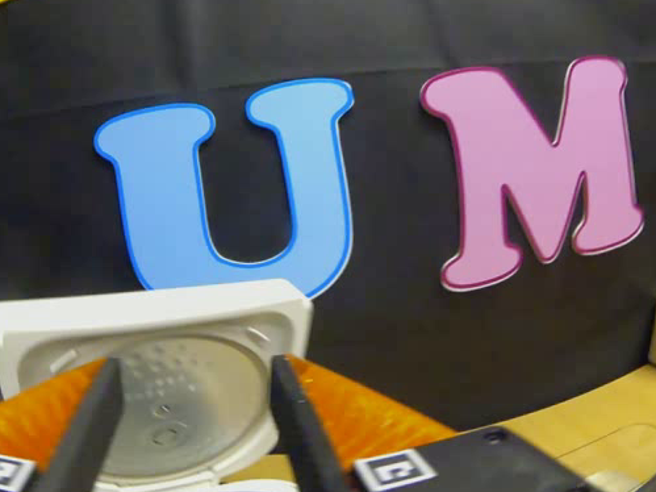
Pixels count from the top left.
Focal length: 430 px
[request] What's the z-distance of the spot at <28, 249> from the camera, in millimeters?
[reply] 488
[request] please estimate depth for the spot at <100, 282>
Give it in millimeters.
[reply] 500
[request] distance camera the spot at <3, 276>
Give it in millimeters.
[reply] 490
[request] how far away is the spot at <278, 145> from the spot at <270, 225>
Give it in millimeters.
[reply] 111
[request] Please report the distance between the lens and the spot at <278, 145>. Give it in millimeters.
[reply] 495
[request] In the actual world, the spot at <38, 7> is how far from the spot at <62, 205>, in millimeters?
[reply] 405
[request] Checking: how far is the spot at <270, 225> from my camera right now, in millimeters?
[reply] 506
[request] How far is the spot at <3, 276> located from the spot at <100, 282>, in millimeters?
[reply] 175
